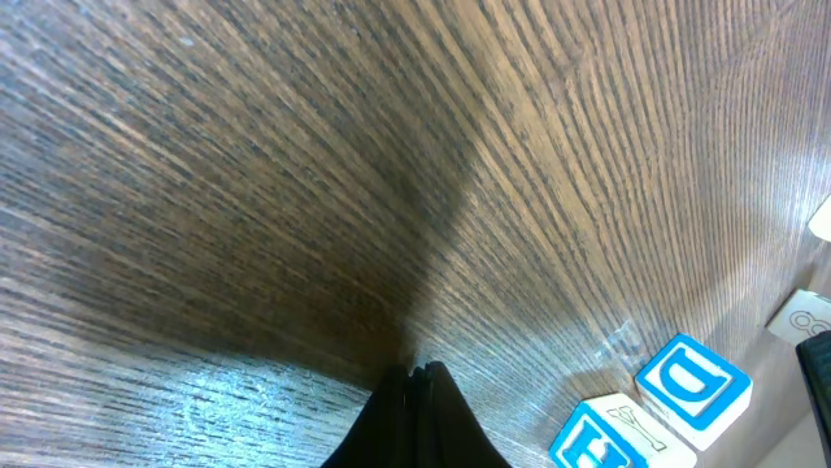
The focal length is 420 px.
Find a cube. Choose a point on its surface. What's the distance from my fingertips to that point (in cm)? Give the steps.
Where the fingertips would meet: pixel (413, 384), depth ≈ 9.5 cm
Cube: pixel (694, 388), depth ≈ 16.5 cm
Ahead = object depth - fingertip depth = 16.5 - 9.5 = 7.0 cm
Right of the fingertips ≈ 11.0 cm
Down from the fingertips ≈ 2.7 cm
Distance = √(ahead² + right² + down²) = √(7.0² + 11.0² + 2.7²) = 13.3 cm
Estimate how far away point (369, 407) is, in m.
0.072
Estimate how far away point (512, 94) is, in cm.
7.5
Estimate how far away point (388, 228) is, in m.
0.076
